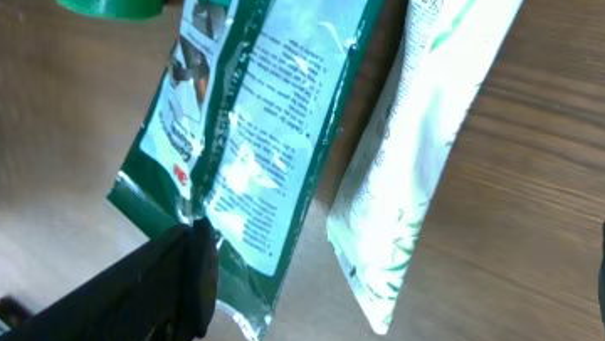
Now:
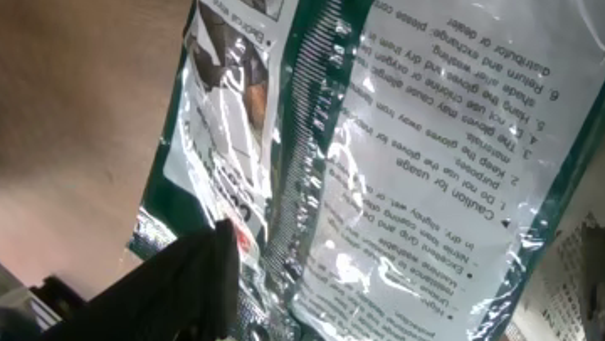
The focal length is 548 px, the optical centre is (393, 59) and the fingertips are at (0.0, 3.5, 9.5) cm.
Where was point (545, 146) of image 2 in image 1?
[322, 94]
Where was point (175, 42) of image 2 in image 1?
[157, 79]
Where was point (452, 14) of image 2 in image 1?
[290, 36]
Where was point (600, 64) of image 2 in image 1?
[341, 56]
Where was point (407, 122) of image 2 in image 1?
[269, 87]
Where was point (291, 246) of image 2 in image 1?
[209, 169]
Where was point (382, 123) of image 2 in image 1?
[258, 89]
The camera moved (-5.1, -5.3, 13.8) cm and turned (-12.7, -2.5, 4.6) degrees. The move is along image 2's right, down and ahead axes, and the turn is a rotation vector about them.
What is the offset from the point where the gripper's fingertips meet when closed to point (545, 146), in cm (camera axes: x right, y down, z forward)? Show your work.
Match in image 1: (322, 94)
Lens distortion: small
Without the rotation = (322, 94) rotated by (12.7, 2.5, -4.6) degrees = (344, -23)
Parallax in x = 344 - 545 = -201 px
Pixels from centre = 344 - 393 = -49 px
Depth = (focal length * move right - pixels from centre * move ahead) / parallax = (548 * (-5.1) - (-49) * 13.8) / (-201) = (-2794.8 - (-676.2)) / (-201) = -2118.6 / (-201) = 10.5 cm
Right of the camera = (x - centre x) * depth / focal length = (545 - 393) * 10.5 / 548 = 2.9 cm
Down from the camera = (y - centre y) * depth / focal length = (146 - 59) * 10.5 / 548 = 1.7 cm
Offset = (right, down, depth) - fingertips = (2.9, 1.7, 10.5) - (0.0, 3.5, 9.5) = (2.9, -1.8, 1.0) cm
Between the fingers? no
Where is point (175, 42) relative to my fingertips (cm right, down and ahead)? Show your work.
Match in image 1: (157, 79)
Lens distortion: small
Without the rotation = (157, 79) rotated by (12.7, 2.5, -4.6) degrees = (180, -25)
Parallax in y = -25 - 42 = -67 px
Pixels from centre = -25 - 59 = -84 px
Depth = (focal length * move down - pixels from centre * move ahead) / parallax = (548 * (-5.3) - (-84) * 13.8) / (-67) = (-2904.4 - (-1159.2)) / (-67) = -1745.2 / (-67) = 26.0 cm
Right of the camera = (x - centre x) * depth / focal length = (175 - 393) * 26.0 / 548 = -10.3 cm
Down from the camera = (y - centre y) * depth / focal length = (42 - 59) * 26.0 / 548 = -0.8 cm
Offset = (right, down, depth) - fingertips = (-10.3, -0.8, 26.0) - (0.0, 3.5, 9.5) = (-10.3, -4.3, 16.5) cm
Between the fingers? no
